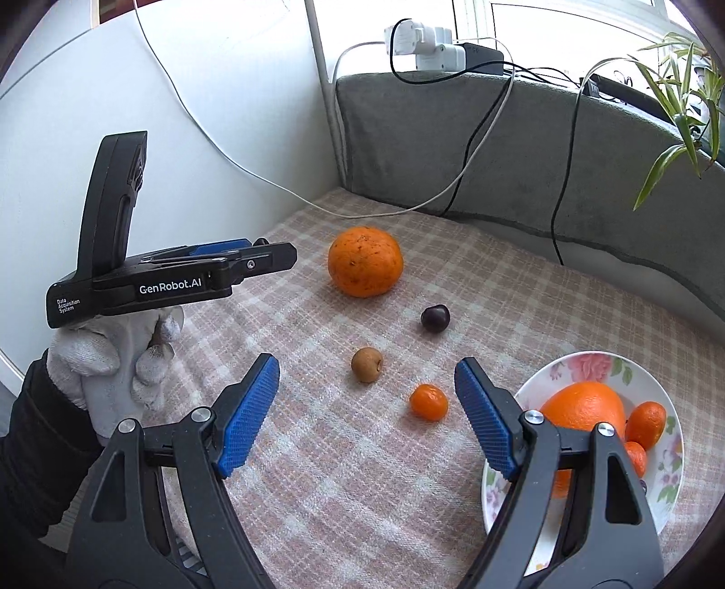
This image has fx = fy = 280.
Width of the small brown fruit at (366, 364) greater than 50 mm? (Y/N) N
